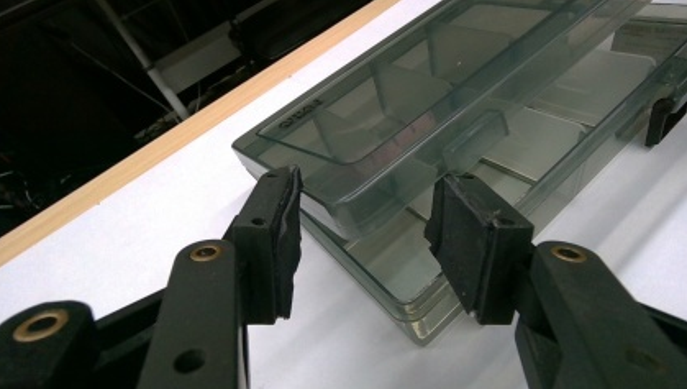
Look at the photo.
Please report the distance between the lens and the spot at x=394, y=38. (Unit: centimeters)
around 22.5 centimetres
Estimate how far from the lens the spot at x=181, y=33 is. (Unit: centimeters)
around 156.0 centimetres
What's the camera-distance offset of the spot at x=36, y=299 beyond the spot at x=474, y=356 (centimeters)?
around 10.1 centimetres
